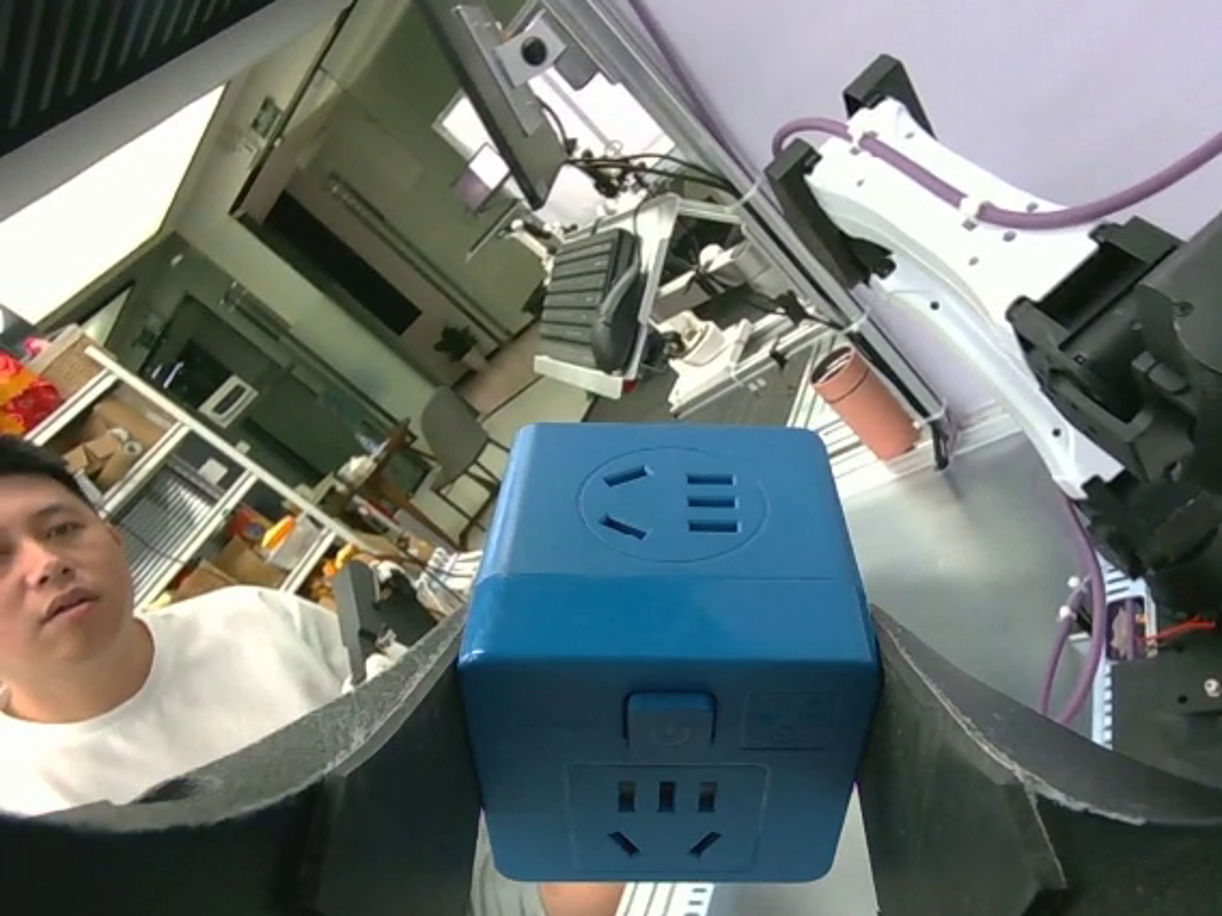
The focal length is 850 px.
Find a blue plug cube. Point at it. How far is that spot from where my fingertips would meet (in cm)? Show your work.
Where the fingertips would meet: pixel (674, 620), depth ≈ 14.9 cm
Blue plug cube: pixel (673, 677), depth ≈ 11.5 cm
Ahead = object depth − fingertip depth = 11.5 − 14.9 = -3.4 cm
Right of the fingertips ≈ 0.0 cm
Down from the fingertips ≈ 0.3 cm
Total distance = √(ahead² + right² + down²) = √((-3.4)² + 0.0² + 0.3²) = 3.4 cm
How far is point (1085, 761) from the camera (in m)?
0.078
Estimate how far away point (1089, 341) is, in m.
0.333
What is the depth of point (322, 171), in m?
5.257
